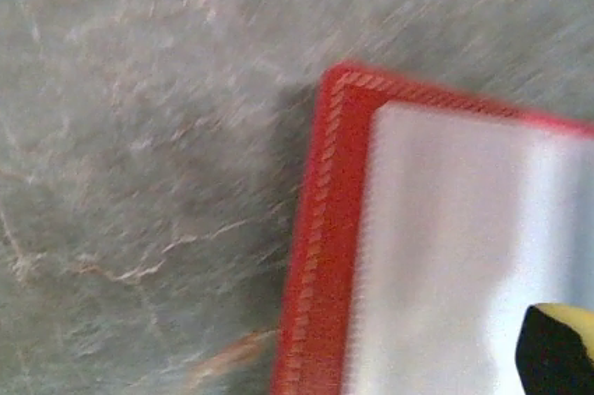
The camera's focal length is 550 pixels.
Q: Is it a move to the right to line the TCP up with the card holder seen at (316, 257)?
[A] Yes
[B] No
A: A
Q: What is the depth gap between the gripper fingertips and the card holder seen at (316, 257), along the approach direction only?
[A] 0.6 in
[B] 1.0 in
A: B
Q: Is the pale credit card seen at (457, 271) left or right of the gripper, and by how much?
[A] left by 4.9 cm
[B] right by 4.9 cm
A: B
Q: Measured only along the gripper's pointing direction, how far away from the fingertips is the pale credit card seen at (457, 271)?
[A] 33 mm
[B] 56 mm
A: A
